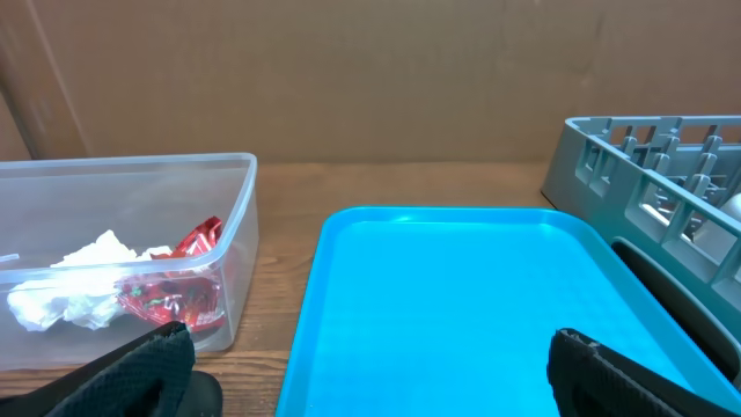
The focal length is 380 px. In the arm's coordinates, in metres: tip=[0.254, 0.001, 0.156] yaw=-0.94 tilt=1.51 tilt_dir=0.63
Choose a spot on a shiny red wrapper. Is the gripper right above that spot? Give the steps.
Shiny red wrapper: pixel (160, 300)
Going straight down, the gripper lands: below the picture
Offset right in the picture ≈ -0.139 m
Offset up in the picture ≈ 0.120 m
Picture right, in the arm's axes = (cos(yaw), sin(yaw)) = (cos(-0.94), sin(-0.94)) = (0.590, -0.808)
Picture up, in the arm's axes = (-sin(yaw), cos(yaw)) = (0.808, 0.590)
Move = offset right * picture right + offset up * picture up = -0.139 * (0.590, -0.808) + 0.120 * (0.808, 0.590) = (0.015, 0.183) m
New position = tip + move = (0.254, 0.001) + (0.015, 0.183) = (0.269, 0.184) m
Distance to move = sqrt(0.015^2 + 0.183^2) = 0.184 m
Lined up (within 0.02 m)? 0.184 >= 0.02, so no
